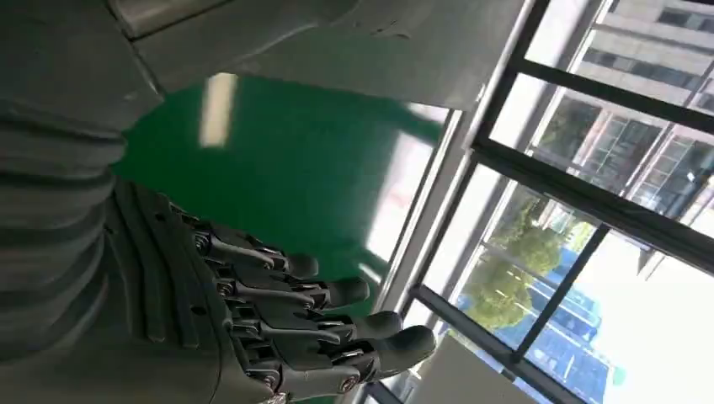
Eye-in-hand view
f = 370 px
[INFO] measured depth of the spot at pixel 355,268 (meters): 0.831
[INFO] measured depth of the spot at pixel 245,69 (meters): 0.358
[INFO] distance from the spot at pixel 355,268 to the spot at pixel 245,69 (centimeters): 56.0
